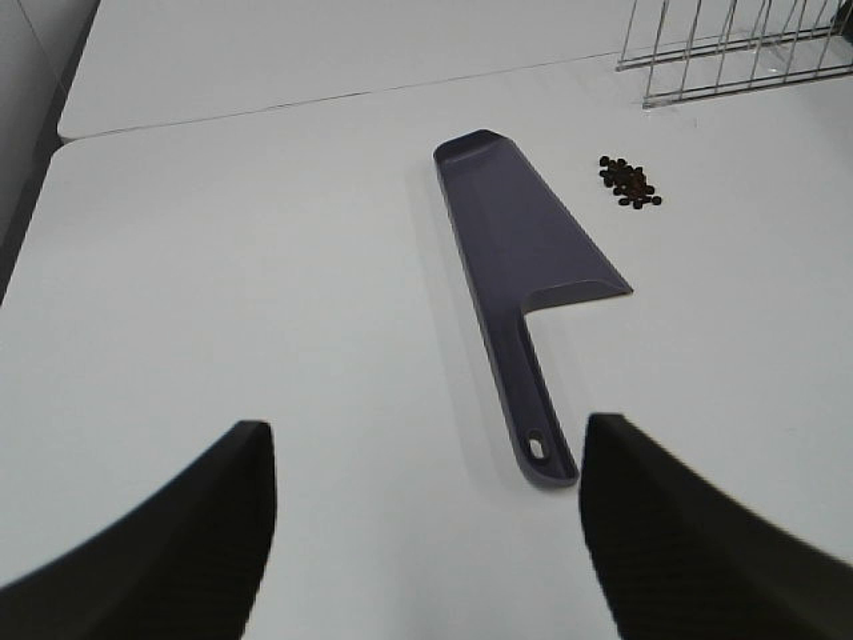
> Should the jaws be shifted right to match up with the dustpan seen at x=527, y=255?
Yep.
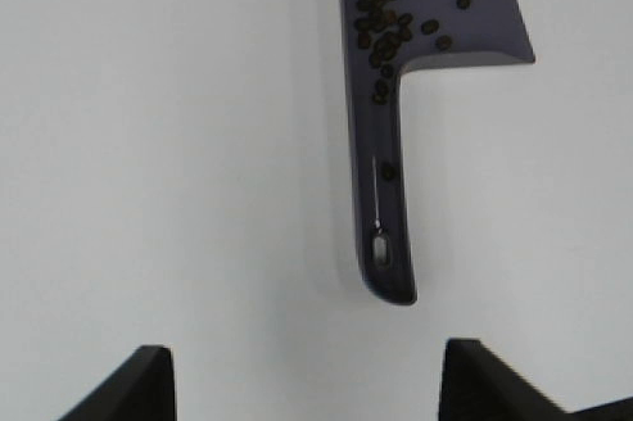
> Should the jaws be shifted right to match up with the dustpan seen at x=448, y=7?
Yep.
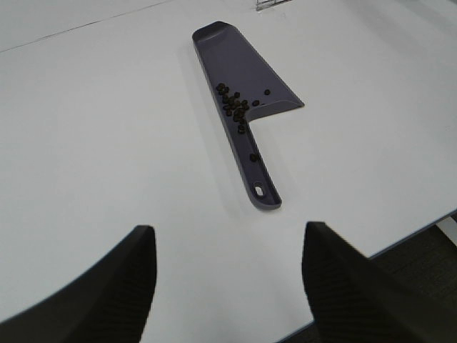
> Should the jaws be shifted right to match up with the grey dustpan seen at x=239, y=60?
Yep.
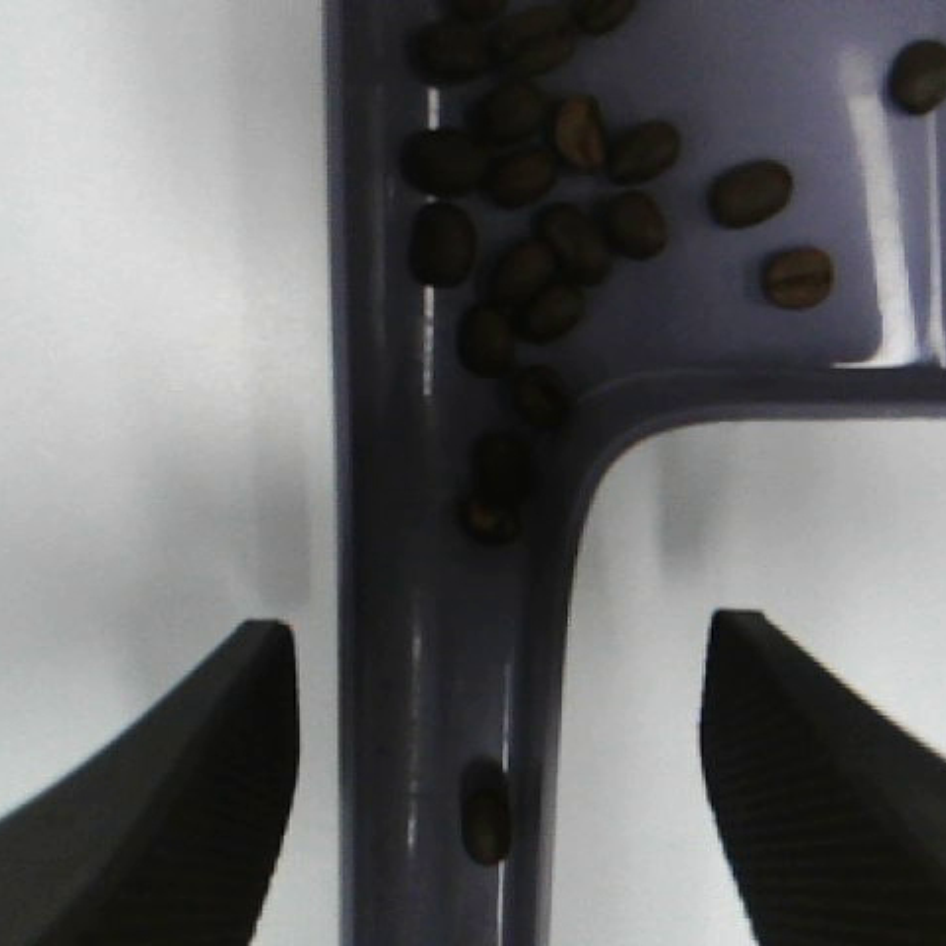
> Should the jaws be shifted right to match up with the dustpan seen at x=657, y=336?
Yep.
